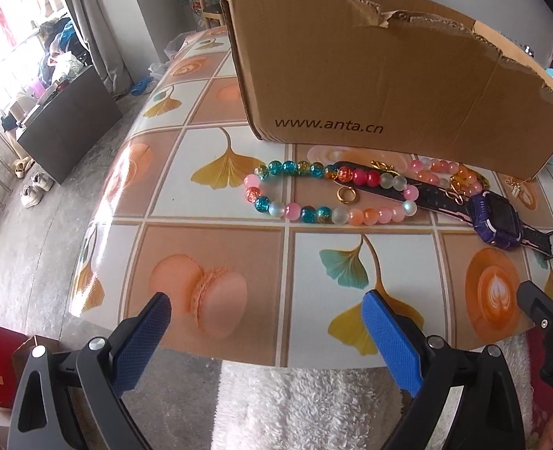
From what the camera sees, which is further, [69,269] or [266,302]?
[69,269]

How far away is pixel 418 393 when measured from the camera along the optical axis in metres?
0.045

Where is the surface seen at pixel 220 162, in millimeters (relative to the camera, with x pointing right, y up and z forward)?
(-42, 47, 172)

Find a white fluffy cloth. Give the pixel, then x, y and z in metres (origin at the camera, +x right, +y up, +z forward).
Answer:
(296, 421), at (0.013, -0.114, 0.104)

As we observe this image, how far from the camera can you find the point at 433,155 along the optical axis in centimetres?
15.7

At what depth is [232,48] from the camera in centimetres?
10.9

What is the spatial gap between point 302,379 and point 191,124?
0.220 m

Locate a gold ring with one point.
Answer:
(348, 193)

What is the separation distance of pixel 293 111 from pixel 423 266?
12.8cm

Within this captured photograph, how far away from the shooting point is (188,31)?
1232 mm

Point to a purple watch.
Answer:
(495, 220)

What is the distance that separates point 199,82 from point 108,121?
1.230 meters

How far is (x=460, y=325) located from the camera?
10.0 centimetres

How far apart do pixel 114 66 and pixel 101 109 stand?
0.459 metres

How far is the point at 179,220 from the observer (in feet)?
0.488

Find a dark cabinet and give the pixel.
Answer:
(71, 121)

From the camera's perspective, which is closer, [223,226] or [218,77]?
[223,226]

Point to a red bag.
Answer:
(0, 366)

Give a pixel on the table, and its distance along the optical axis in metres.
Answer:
(211,175), 0.166 metres

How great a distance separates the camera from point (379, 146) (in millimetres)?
163

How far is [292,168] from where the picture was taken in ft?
0.505

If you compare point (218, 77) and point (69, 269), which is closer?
point (218, 77)

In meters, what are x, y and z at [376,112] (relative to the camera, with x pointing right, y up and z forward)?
(0.067, 0.074, 0.137)
